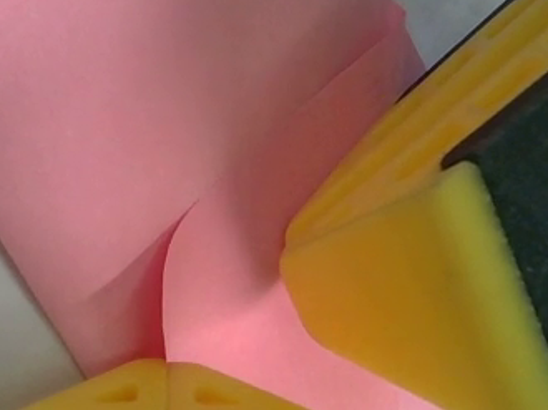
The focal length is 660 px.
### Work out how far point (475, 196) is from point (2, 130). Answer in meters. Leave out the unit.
0.059

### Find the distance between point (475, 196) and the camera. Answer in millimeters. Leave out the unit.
67

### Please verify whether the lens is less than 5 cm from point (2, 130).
No

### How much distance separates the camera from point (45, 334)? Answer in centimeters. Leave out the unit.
8.7

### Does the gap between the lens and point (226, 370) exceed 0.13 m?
No

